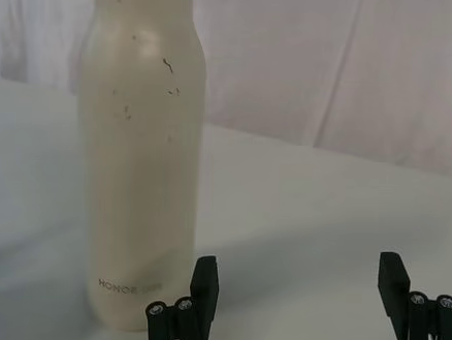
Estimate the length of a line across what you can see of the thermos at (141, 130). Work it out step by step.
True span ≈ 6.2 cm
Edges: (81, 130), (201, 130)
Span in the image = 201 − 81 = 120 px
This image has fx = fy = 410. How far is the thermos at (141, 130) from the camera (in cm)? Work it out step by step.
Depth = focal length × true span / span in the image = 410 × 6.2 / 120 = 21.2 cm
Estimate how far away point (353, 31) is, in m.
0.55
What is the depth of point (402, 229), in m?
0.40
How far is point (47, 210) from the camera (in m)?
0.35
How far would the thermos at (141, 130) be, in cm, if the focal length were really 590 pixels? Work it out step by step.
Depth = focal length × true span / span in the image = 590 × 6.2 / 120 = 30.5 cm
